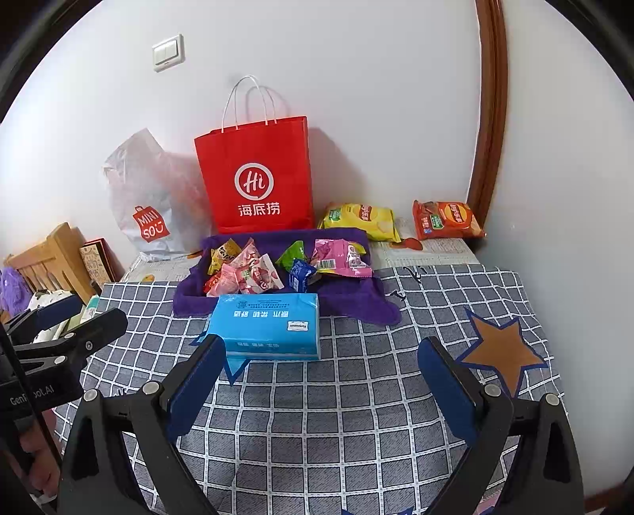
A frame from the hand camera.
Input: Is the point at column 113, row 298 less than 0.22 meters out from the lens?
Output: No.
Input: Is the point at column 258, row 151 less than 0.72 meters out from the lens?
Output: Yes.
Input: Is the point at column 371, row 138 less than 0.3 meters out from the lens?
Output: No.
Input: Is the point at column 434, row 79 less than 1 meter out from the lens?
Output: Yes.
